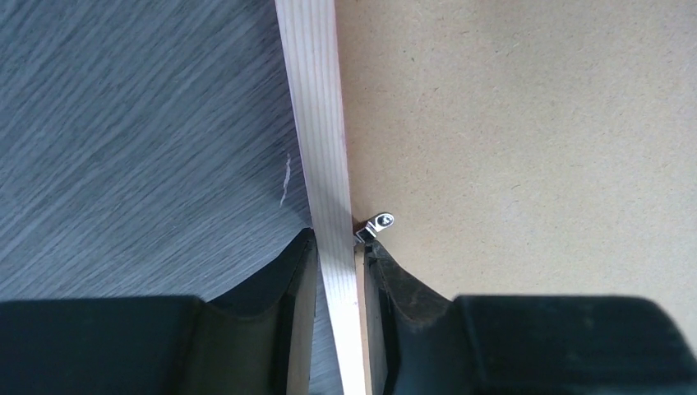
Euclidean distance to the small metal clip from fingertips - 1.9 centimeters.
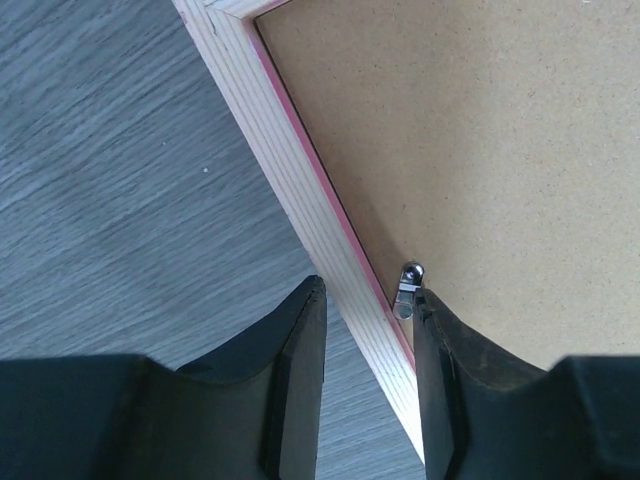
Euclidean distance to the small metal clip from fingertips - 1.7 centimeters.
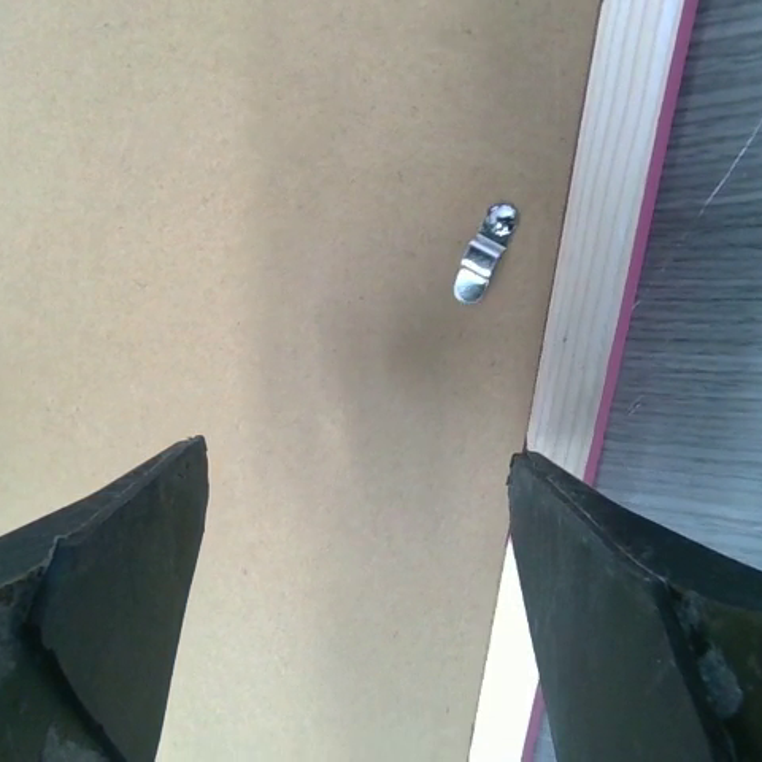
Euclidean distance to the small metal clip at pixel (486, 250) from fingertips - 6.0 centimeters.
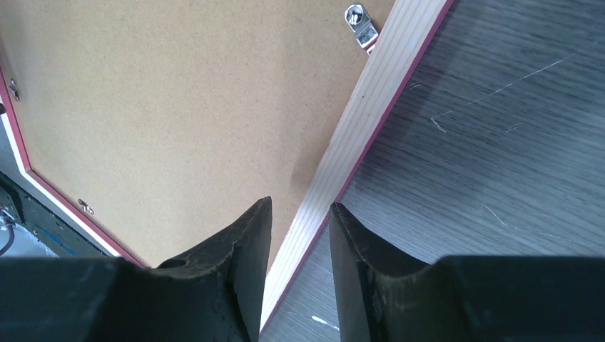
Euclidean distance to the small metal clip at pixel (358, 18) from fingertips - 8.6 centimeters.
